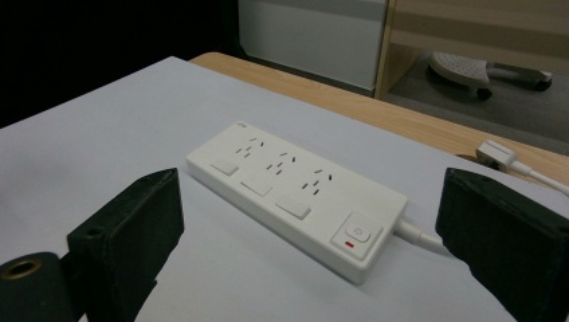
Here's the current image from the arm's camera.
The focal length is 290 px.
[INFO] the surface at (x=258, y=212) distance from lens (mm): 268
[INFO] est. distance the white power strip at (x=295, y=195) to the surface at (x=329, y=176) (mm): 40
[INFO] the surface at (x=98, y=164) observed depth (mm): 352
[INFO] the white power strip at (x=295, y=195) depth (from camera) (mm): 265
